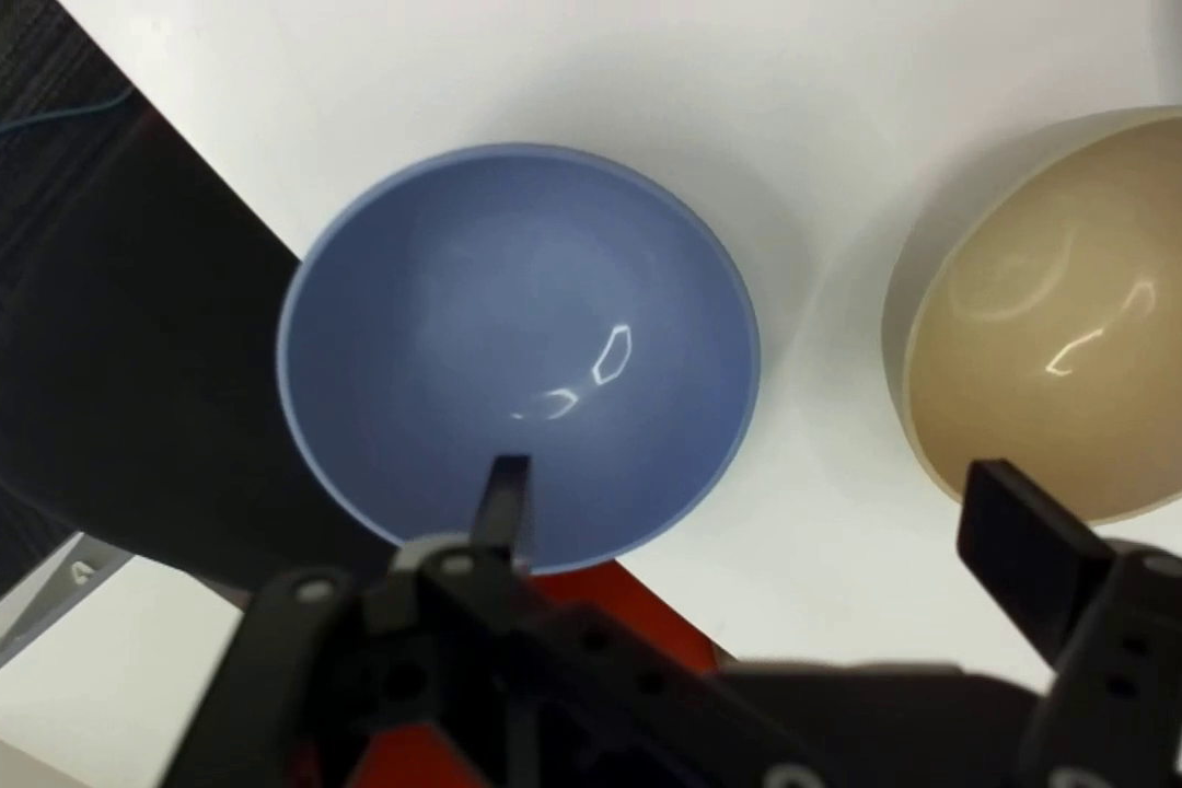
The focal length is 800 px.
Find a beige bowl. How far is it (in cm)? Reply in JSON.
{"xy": [1122, 306], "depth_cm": 31.3}
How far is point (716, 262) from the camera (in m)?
0.24
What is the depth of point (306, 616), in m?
0.10
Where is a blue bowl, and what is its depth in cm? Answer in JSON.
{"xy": [511, 317], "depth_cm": 31.4}
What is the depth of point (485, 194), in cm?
26.8
